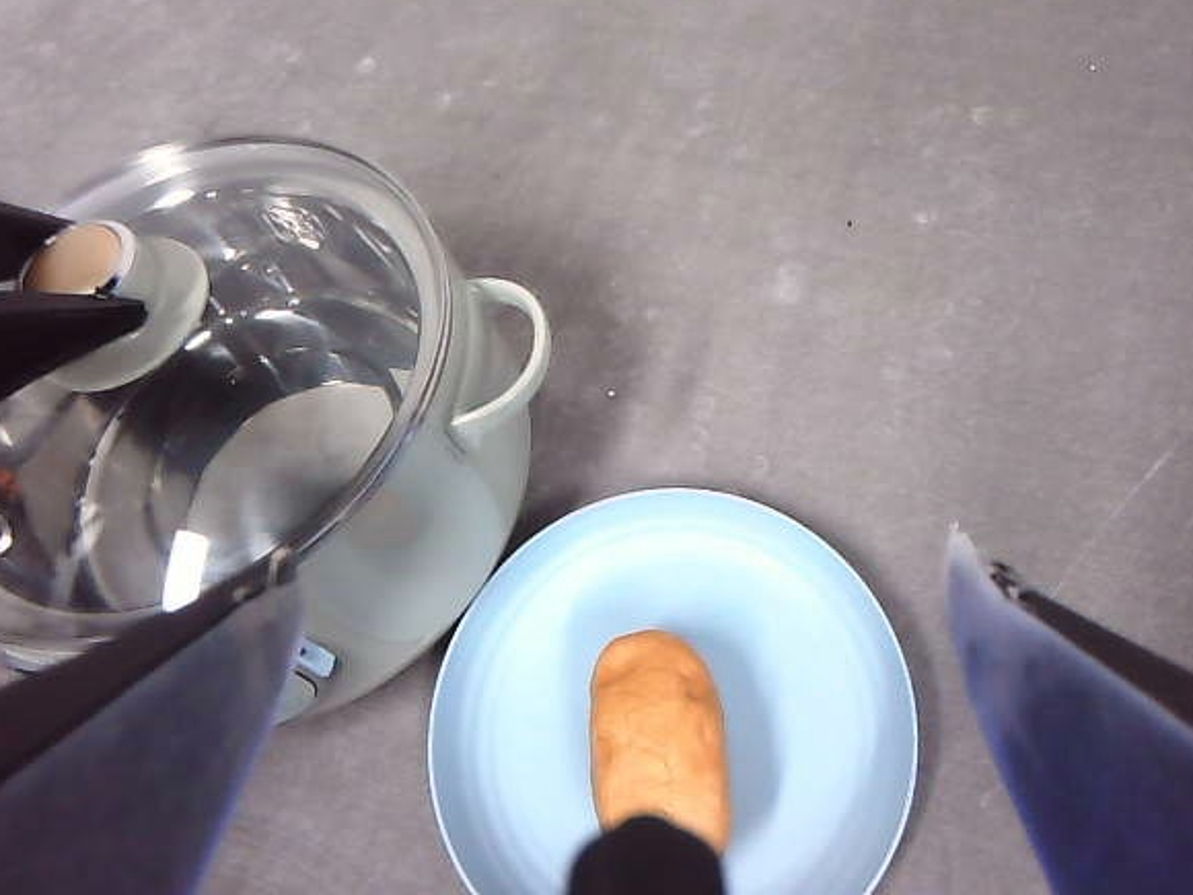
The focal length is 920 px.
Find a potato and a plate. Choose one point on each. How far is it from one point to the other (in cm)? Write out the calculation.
Potato: at (657, 729), depth ≈ 34.4 cm
Plate: at (780, 610), depth ≈ 41.5 cm
Gap across the image ≈ 6.4 cm
Depth gap = 41.5 - 34.4 = 7.1 cm
Total distance = sqrt(gap across the image^2 + depth gap^2) = sqrt(6.4^2 + 7.1^2) = 9.6 cm
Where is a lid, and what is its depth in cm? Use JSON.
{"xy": [227, 404], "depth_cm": 49.2}
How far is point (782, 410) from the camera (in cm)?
47.3
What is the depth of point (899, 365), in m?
0.475
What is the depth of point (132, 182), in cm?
42.3
